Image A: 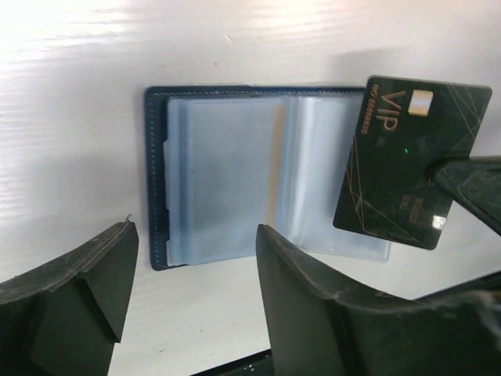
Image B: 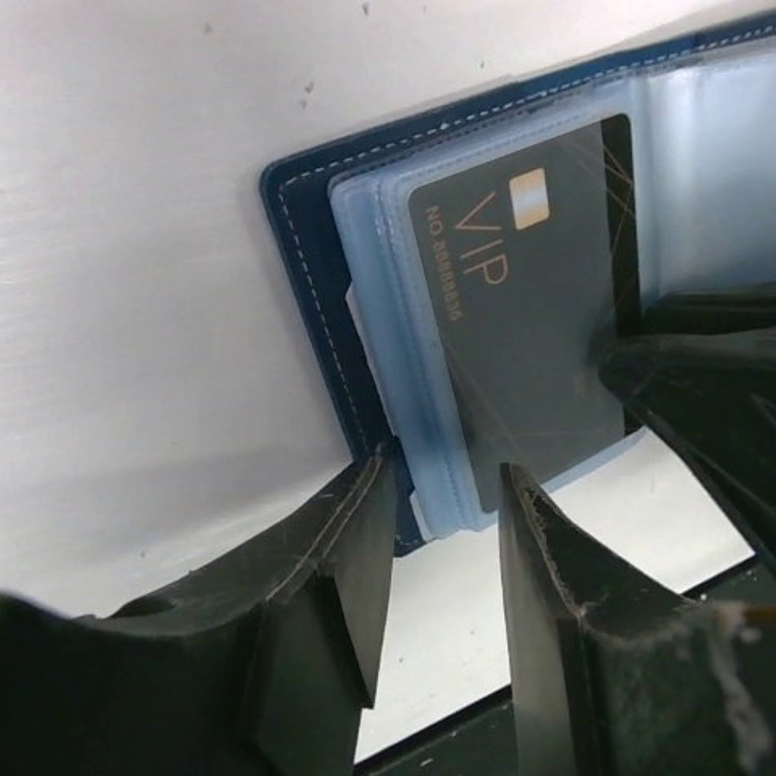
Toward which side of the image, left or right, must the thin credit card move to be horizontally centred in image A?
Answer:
Left.
